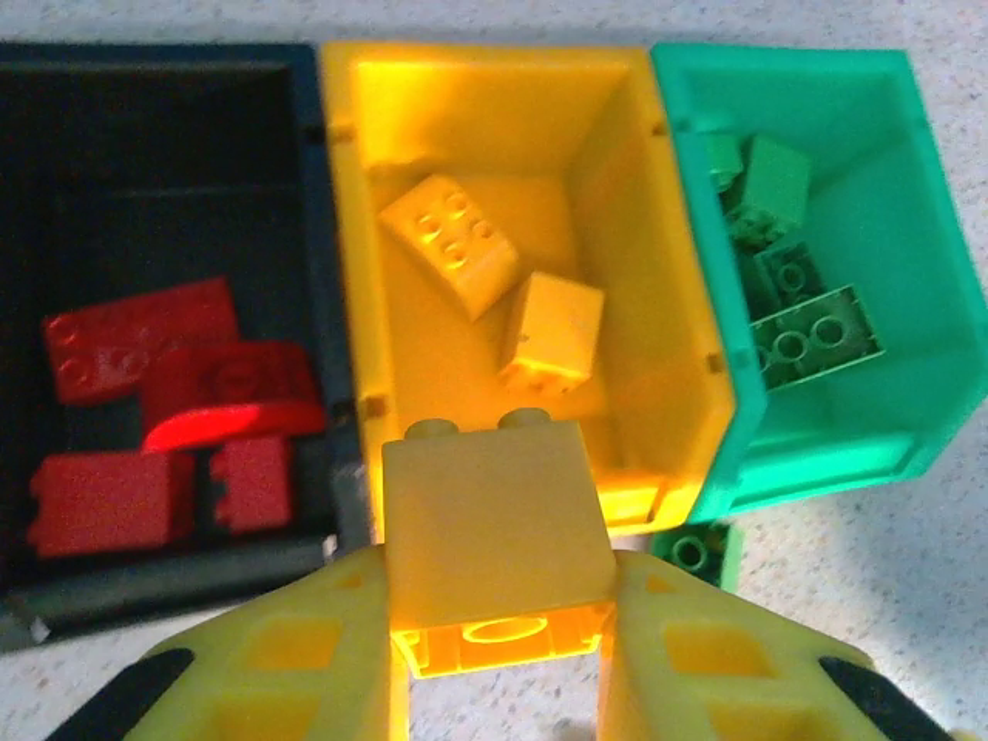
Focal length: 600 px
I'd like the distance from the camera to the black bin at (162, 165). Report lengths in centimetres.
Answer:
About 23.4 cm from the camera.
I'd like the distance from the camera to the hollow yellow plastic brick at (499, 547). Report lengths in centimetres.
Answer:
About 8.4 cm from the camera.
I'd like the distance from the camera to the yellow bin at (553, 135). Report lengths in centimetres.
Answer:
About 25.6 cm from the camera.
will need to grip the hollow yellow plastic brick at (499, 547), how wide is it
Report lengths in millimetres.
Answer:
Around 31 mm, I'd say.
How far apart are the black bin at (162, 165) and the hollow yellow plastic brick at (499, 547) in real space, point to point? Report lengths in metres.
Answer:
The distance is about 0.225 m.
